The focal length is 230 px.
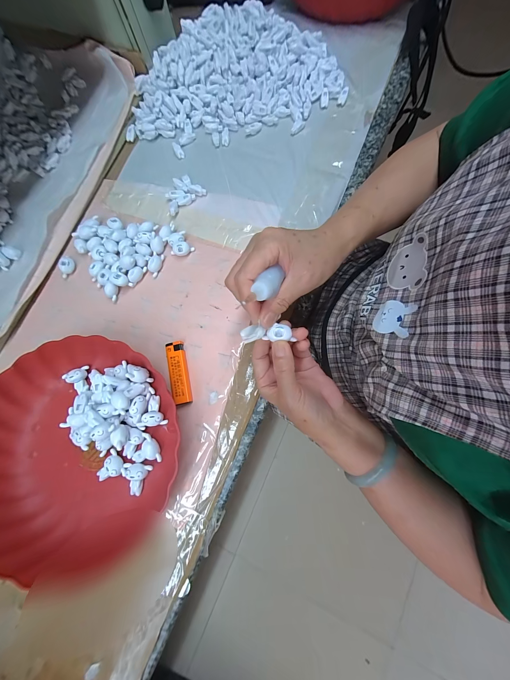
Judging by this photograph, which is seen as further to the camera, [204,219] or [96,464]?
[204,219]

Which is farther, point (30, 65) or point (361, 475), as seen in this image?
point (30, 65)

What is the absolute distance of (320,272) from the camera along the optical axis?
21.2cm

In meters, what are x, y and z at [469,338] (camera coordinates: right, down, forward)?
(0.141, -0.001, 0.153)

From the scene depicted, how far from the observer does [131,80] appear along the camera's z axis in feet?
1.260

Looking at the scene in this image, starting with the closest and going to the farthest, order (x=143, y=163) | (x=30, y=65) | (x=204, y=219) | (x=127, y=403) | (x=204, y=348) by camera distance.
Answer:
(x=127, y=403) → (x=204, y=348) → (x=204, y=219) → (x=143, y=163) → (x=30, y=65)

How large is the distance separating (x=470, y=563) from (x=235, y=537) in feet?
3.127

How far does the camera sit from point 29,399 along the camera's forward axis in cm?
30.1

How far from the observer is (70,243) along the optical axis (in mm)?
347

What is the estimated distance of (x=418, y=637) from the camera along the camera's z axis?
33.51 inches

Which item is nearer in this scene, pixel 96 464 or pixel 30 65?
pixel 96 464

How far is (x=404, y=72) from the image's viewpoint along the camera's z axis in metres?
0.402

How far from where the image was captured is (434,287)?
0.177 metres

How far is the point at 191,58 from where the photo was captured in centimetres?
37.3

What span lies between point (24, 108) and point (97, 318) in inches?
16.17

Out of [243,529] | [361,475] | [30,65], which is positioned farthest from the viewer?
[243,529]

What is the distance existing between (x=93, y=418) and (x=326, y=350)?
311 millimetres

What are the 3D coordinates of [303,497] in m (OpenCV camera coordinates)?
(0.213, 0.694, 1.022)

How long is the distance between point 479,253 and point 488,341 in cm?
5.6

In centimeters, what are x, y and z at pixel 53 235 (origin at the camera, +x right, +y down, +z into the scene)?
(-30.3, -15.7, 34.8)

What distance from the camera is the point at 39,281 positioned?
345 millimetres

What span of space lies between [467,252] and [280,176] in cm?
30.1

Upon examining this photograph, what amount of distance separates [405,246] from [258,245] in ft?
0.473
